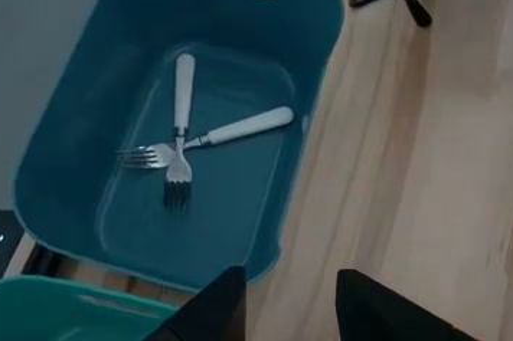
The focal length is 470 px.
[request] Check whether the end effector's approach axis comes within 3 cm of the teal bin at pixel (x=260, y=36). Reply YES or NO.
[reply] NO
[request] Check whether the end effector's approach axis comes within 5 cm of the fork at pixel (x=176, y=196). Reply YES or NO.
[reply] NO
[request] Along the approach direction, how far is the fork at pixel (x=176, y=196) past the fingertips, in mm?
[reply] 309 mm
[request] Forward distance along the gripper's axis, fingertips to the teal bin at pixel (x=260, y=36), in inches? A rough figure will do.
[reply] 15 in
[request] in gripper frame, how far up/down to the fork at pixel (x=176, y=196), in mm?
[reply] 75 mm down
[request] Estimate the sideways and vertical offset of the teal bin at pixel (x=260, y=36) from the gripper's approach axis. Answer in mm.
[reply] 10 mm to the left, 63 mm up
